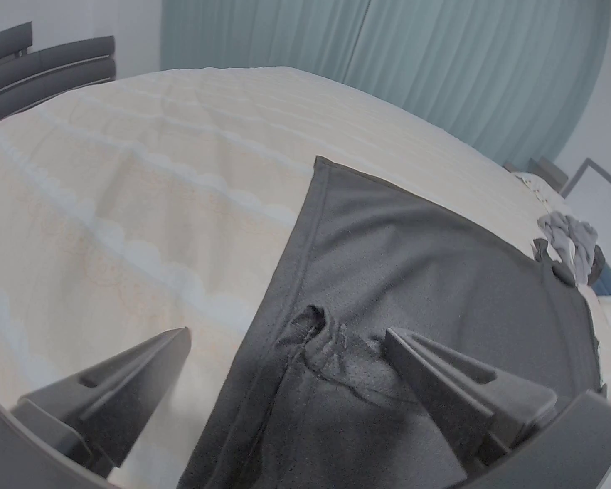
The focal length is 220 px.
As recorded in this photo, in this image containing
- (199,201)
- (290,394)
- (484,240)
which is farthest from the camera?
(484,240)

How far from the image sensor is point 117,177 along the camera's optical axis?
4.77 inches

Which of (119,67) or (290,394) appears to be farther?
(119,67)

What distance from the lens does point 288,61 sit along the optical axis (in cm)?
122.4

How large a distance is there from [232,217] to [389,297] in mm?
111

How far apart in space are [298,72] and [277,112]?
82.3 cm

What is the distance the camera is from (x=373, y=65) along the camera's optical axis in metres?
1.09

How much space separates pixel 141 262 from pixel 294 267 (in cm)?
8.5

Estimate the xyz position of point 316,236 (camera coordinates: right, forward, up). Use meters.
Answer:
(0.007, 0.144, 0.005)

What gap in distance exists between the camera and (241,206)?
0.473ft

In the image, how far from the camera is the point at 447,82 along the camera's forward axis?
101.5cm

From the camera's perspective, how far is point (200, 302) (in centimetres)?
9.5

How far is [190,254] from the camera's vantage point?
108 millimetres

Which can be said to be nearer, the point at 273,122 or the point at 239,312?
the point at 239,312

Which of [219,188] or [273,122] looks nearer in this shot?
[219,188]

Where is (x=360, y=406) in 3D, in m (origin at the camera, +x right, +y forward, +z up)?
(0.024, 0.079, -0.068)

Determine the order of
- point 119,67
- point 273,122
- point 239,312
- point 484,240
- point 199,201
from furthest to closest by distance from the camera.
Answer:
1. point 119,67
2. point 273,122
3. point 484,240
4. point 199,201
5. point 239,312

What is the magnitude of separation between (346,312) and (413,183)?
0.730 feet

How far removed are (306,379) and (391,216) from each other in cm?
14.6

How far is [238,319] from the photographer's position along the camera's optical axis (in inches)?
3.79

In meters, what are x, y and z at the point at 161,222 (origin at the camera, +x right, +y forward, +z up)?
(-0.088, 0.114, 0.012)

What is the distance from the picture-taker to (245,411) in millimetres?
72

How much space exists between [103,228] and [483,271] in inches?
11.50
